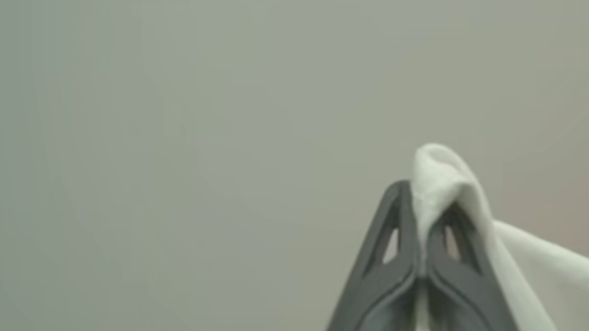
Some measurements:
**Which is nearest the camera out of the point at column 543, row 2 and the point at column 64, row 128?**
point at column 543, row 2

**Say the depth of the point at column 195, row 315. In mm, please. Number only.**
456

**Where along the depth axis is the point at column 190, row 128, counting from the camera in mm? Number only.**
437

